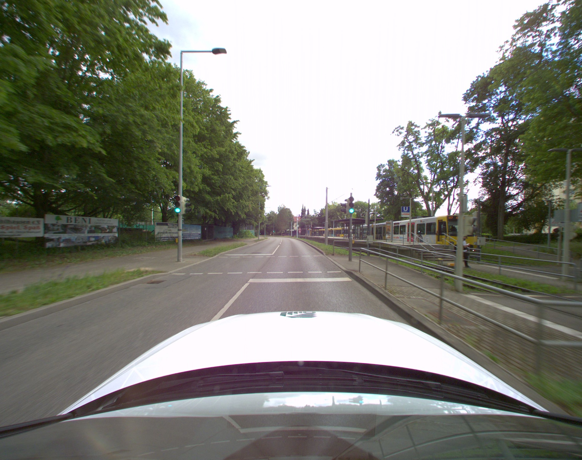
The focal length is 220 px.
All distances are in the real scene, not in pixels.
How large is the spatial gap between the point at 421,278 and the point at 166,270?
9651mm

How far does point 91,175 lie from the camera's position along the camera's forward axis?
307 inches

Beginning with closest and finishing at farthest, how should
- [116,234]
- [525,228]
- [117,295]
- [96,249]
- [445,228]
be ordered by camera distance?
1. [117,295]
2. [96,249]
3. [116,234]
4. [445,228]
5. [525,228]

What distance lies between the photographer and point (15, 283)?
571cm

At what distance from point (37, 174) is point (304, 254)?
1172 centimetres

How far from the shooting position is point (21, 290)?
4889 millimetres

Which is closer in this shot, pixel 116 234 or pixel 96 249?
pixel 96 249

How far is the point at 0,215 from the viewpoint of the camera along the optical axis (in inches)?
325

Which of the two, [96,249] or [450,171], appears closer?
[96,249]

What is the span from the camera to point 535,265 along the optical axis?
1339 centimetres

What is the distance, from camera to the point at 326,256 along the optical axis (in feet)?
42.1

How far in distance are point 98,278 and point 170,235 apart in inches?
571

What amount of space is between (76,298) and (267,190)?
4214cm

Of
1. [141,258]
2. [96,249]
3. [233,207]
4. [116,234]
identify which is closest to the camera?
[141,258]

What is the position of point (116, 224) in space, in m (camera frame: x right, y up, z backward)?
(-11.26, 0.25, -13.71)

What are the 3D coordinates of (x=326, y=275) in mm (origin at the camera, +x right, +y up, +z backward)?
(1083, -1602, -7522)

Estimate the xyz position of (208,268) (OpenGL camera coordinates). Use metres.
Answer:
(-3.74, -1.70, -9.39)

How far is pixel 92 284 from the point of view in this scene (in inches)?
225

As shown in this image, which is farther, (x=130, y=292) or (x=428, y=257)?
(x=428, y=257)

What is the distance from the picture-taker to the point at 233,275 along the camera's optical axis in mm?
7790

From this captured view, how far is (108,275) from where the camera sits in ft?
21.7

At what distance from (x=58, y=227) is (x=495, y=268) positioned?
22002 mm

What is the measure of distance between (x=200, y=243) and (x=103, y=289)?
1835cm
